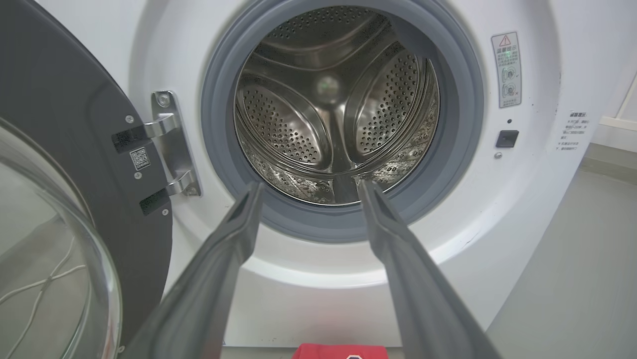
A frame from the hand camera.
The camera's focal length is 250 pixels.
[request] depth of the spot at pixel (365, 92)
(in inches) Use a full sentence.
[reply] From where the picture was taken, the spot at pixel (365, 92) is about 25.1 in away.
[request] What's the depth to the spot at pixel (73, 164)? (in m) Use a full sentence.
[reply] The estimated depth of the spot at pixel (73, 164) from the camera is 0.199 m.
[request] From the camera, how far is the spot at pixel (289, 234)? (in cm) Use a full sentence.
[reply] The depth of the spot at pixel (289, 234) is 38.1 cm.
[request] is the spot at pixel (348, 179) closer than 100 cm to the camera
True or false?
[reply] true
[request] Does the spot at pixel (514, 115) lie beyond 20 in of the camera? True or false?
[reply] false
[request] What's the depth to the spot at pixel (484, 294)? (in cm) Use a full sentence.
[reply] Relative to the camera, the spot at pixel (484, 294) sits at a depth of 42.4 cm.
